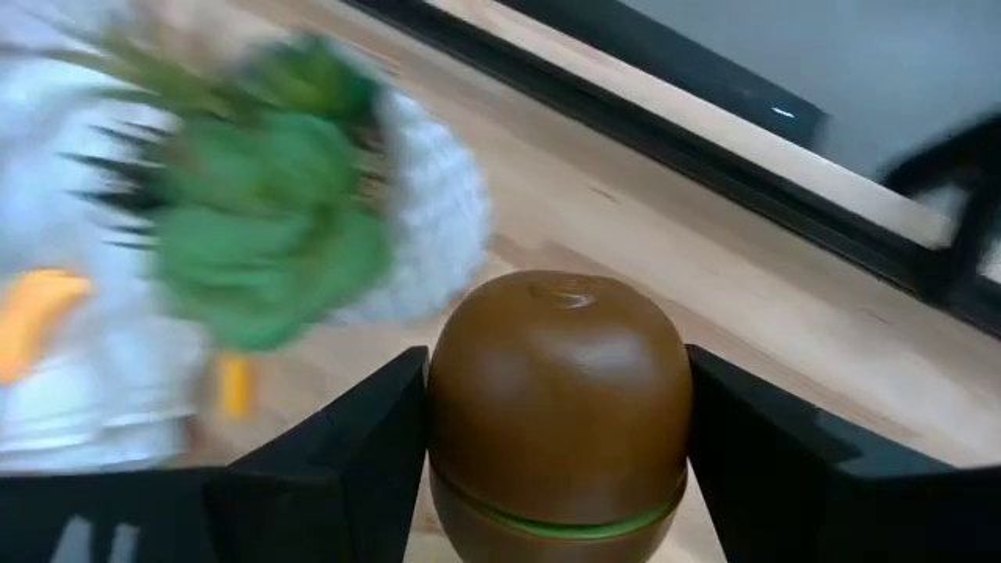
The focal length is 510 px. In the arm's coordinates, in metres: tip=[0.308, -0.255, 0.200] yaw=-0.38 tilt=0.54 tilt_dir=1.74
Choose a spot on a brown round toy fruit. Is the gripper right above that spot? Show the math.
Brown round toy fruit: pixel (560, 377)
Spot straight below the gripper: (559, 368)
Gap right in the image ≈ 0.007 m
Gap up in the image ≈ 0.002 m
Image right, in the arm's axes = (cos(yaw), sin(yaw)) = (cos(-0.38), sin(-0.38)) = (0.929, -0.371)
Image up, in the arm's axes = (-sin(yaw), cos(yaw)) = (0.371, 0.929)
Move = gap right × image right + gap up × image up = 0.007 × (0.929, -0.371) + 0.002 × (0.371, 0.929) = (0.007, -0.001) m
New position = tip + move = (0.308, -0.255) + (0.007, -0.001) = (0.315, -0.256) m
Length of the move = √(0.007² + (-0.001)²) = 0.007 m
Lined up (within 0.02 m)? 0.007 < 0.02, so yes
